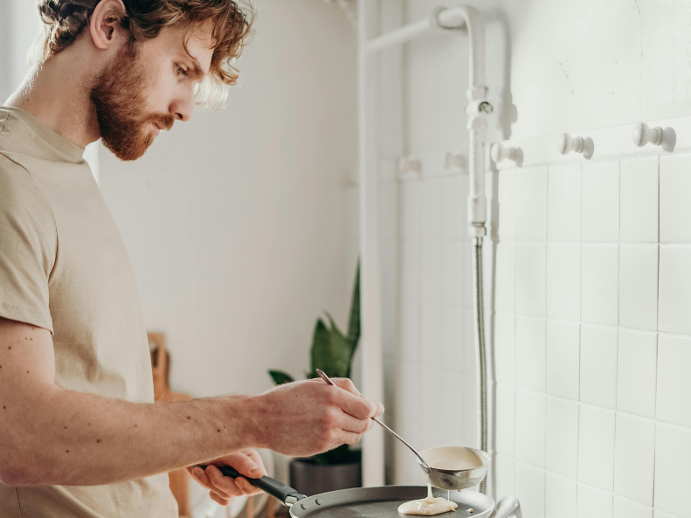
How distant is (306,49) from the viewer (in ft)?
7.49

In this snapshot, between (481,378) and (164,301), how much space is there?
990mm

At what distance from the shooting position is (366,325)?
201 cm

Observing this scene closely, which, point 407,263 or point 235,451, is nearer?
point 235,451

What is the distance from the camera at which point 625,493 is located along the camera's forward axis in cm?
132

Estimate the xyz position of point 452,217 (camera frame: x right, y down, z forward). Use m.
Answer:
(0.25, -0.10, 1.79)

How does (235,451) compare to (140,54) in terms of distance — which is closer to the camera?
(235,451)

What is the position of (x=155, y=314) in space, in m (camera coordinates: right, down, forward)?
(-0.55, 0.16, 2.15)

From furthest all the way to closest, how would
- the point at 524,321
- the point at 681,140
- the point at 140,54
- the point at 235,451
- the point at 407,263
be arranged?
1. the point at 407,263
2. the point at 524,321
3. the point at 681,140
4. the point at 140,54
5. the point at 235,451

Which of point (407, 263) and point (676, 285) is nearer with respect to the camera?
point (676, 285)

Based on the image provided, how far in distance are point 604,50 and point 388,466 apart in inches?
48.8

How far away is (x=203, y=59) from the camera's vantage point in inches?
43.3

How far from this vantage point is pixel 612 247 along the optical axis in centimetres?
135

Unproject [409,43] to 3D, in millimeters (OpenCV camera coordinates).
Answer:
(166, -568, 2003)

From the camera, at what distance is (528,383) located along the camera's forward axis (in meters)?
1.56

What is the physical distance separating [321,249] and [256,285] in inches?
9.4

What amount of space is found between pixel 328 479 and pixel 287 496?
3.01 ft

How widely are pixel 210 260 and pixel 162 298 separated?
18cm

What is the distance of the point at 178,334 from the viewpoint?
2.17m

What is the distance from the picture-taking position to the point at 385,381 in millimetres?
2109

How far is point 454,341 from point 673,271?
0.64m

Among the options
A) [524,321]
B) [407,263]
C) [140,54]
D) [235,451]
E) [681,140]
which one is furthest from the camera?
[407,263]

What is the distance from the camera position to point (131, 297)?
3.35ft
